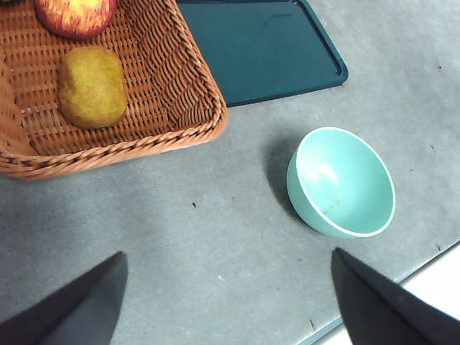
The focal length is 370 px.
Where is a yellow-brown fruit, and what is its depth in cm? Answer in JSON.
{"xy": [91, 87], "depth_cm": 30.2}
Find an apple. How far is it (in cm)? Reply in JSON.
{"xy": [75, 2], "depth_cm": 31.9}
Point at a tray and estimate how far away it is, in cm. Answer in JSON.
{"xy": [261, 47], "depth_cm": 49.0}
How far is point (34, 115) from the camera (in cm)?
32.2
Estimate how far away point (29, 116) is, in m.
0.319
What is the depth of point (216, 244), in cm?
35.0
